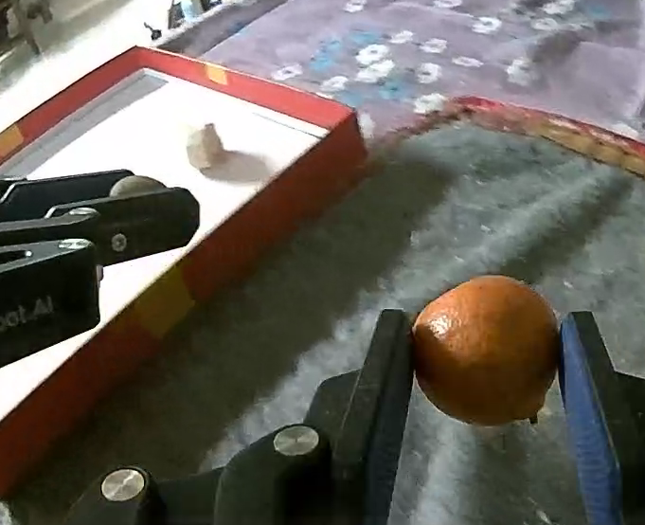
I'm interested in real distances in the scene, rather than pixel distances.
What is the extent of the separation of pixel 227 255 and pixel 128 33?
2708 mm

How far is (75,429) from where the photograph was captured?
9.21 inches

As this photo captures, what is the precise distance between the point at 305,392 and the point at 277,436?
0.140 metres

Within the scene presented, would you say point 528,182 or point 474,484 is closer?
point 474,484

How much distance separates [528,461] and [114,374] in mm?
169

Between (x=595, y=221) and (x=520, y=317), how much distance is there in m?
0.152

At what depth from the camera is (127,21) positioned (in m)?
2.700

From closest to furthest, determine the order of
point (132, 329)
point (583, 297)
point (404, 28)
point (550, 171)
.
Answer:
1. point (583, 297)
2. point (132, 329)
3. point (550, 171)
4. point (404, 28)

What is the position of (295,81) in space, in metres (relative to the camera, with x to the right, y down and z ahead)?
(-0.022, -0.124, 0.395)

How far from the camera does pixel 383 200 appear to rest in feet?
0.925

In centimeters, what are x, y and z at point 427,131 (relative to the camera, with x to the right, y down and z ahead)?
(5.6, -7.1, 30.7)

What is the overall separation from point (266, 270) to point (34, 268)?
0.550 ft

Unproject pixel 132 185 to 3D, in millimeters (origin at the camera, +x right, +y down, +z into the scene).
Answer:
(-65, -24, 190)

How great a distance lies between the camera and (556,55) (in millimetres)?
335

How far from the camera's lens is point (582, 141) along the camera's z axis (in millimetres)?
263

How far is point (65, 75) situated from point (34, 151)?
7.869 ft

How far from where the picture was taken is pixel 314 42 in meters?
0.426

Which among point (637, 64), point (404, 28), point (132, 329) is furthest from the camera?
point (404, 28)

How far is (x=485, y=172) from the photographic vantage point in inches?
10.83

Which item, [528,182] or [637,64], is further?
[637,64]

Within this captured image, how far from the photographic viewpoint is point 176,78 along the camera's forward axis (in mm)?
426

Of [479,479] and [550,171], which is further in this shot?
[550,171]

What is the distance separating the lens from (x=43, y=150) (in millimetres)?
407
